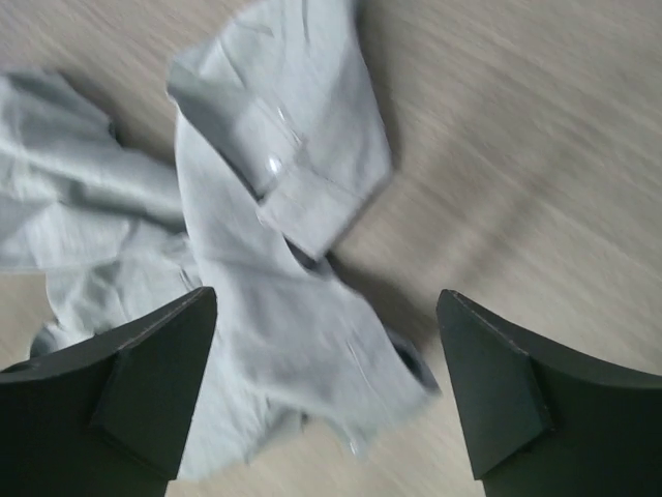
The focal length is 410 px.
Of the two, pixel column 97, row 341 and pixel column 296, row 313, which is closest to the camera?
Pixel column 97, row 341.
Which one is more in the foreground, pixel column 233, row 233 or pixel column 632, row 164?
Pixel column 632, row 164.
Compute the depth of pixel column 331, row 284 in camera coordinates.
About 262 millimetres.
